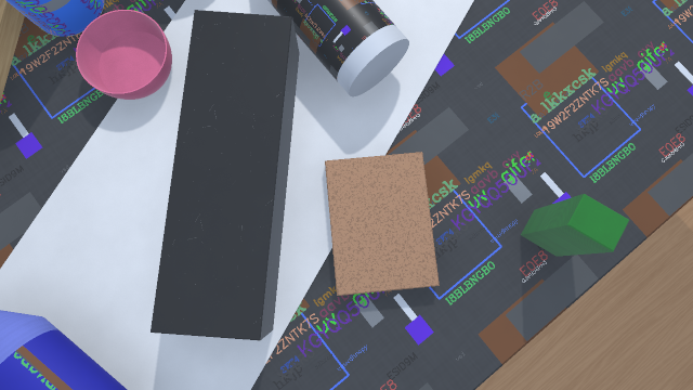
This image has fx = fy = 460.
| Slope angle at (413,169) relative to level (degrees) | 0 |
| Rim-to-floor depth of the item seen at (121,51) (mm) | 25 |
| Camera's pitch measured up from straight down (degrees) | 10 |
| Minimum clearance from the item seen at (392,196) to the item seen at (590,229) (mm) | 76 |
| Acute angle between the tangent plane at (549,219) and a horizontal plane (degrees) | 90 |
